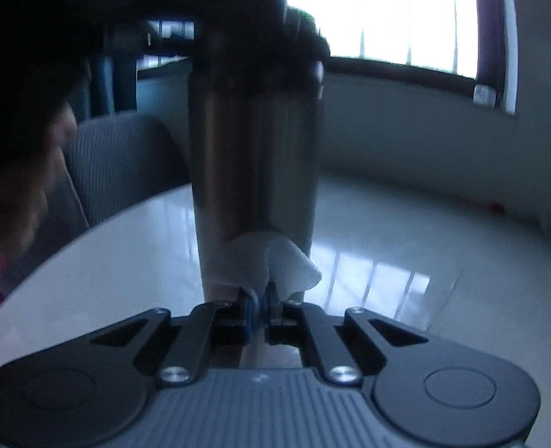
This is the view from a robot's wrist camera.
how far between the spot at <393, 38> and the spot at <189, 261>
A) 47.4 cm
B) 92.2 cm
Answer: B)
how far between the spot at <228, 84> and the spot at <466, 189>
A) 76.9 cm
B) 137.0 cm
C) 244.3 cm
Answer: A)
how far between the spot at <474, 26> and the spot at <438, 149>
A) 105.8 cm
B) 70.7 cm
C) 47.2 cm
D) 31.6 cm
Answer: C)
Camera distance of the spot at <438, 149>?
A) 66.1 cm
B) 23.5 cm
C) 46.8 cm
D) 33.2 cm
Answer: A)
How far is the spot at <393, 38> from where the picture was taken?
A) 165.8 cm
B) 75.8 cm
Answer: B)
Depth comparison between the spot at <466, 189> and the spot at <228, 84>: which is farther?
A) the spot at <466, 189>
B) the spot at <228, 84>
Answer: A)
